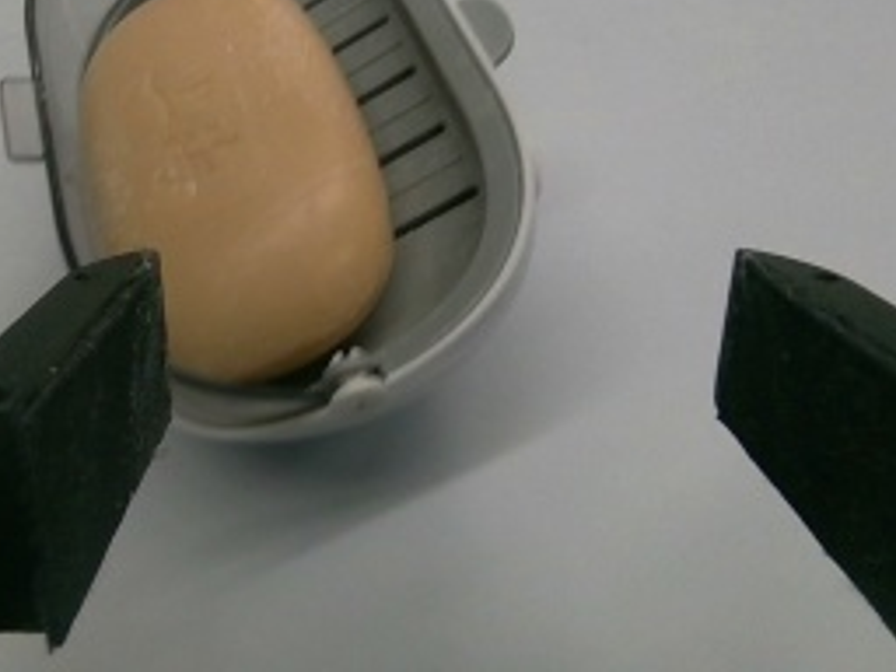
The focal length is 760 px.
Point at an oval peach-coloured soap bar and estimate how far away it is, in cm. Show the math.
Position in the image: (232, 176)
Opposite edges: (100, 244), (357, 116)
Span in pixels = sqrt((357 - 100)^2 + (244 - 116)^2) = 287 px
True span: about 5.4 cm
Depth = focal length * true span / span in pixels = 760 * 5.4 / 287 = 14.3 cm
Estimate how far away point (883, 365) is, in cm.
7.2
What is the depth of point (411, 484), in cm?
15.8
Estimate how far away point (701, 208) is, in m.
0.199
